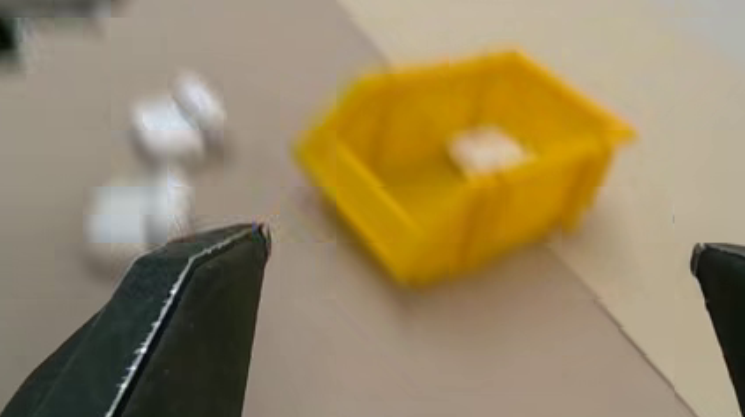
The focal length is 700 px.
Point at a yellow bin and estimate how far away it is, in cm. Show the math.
Pixel: (548, 125)
Edge pixels: (383, 72), (545, 234)
Size in pixels = sqrt((545 - 383)**2 + (234 - 72)**2) = 229 px
Real size ~ 13.9 cm
Depth = focal length * real size / size in pixels = 700 * 13.9 / 229 = 42.5 cm
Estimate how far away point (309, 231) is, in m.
0.415
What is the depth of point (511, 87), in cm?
48.0
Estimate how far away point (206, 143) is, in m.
0.440
